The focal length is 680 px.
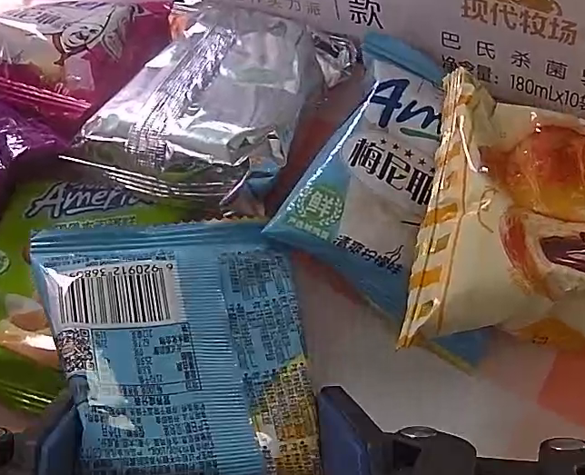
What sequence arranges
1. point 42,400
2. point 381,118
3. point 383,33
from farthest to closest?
point 383,33 > point 381,118 > point 42,400

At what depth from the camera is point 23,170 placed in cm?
20.9

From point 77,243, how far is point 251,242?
40 millimetres

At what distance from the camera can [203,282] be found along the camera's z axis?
0.492 feet

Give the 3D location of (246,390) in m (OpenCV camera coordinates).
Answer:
(-0.009, 0.032, 0.139)

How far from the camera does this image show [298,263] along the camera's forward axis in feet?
0.670

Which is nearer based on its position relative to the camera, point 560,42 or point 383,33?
point 560,42

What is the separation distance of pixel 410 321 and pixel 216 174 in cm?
7.3

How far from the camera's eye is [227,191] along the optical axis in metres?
0.197

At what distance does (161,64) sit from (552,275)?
0.459 feet

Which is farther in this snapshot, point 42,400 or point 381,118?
point 381,118

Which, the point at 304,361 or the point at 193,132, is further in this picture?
the point at 193,132

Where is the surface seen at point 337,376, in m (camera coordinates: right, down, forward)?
(0.013, 0.039, 0.187)

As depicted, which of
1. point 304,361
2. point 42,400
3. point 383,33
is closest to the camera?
point 304,361

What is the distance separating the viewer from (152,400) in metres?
0.132

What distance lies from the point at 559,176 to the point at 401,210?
0.046 m

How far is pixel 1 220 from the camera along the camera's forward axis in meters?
0.209

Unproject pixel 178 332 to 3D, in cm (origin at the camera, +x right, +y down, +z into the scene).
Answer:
(-2.4, 2.0, 14.2)

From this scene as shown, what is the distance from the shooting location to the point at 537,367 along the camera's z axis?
184mm

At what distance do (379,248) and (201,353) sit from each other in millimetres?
66

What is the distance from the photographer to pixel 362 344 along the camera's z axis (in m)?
0.191

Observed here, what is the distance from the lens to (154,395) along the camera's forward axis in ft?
0.437

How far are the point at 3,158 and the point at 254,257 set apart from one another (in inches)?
4.00
